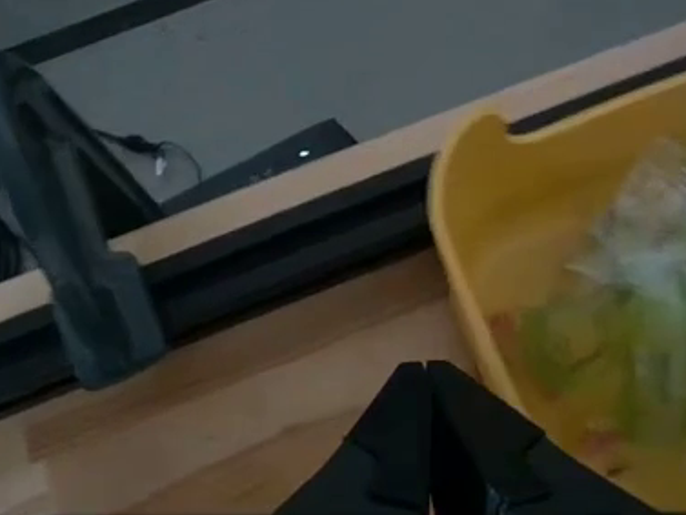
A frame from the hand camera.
Find the distance between the spot at (304, 437) and the yellow bin at (532, 206). A rough figure will do.
Answer: Estimated: 9 cm.
From this vantage point, how far off is the spot at (677, 406)? A rough figure will do.
Answer: About 12 cm from the camera.
From the camera, how far is the spot at (304, 437)? A rough figure will do.
Answer: Close to 16 cm.
depth check: the spot at (441, 339) vs the spot at (24, 171), which is farther
Answer: Farther: the spot at (441, 339)
What distance separates the yellow bin at (532, 206) from the camera? A rough figure will do.
Answer: Looks like 17 cm.
